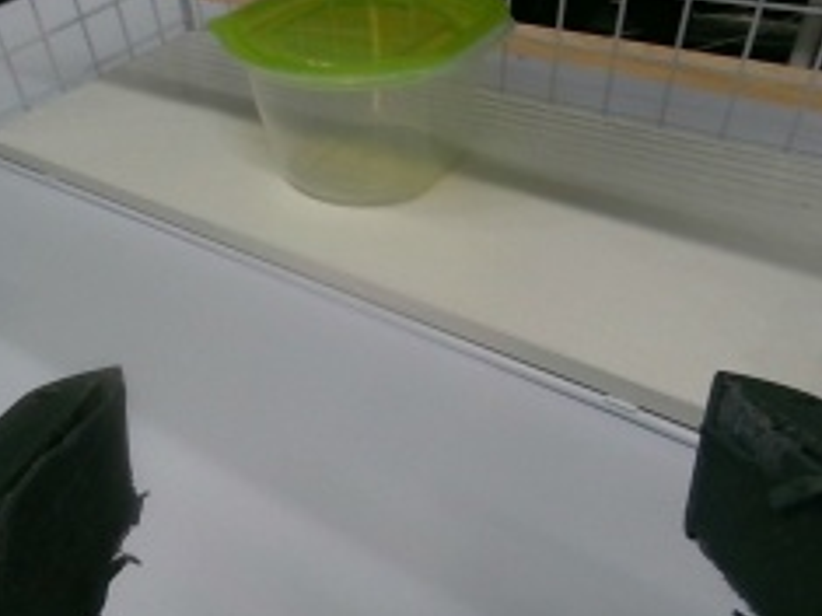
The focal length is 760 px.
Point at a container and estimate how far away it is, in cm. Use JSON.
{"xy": [365, 82], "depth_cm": 25.1}
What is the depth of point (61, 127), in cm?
38.7
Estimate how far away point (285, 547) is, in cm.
21.4
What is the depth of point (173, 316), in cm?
29.1
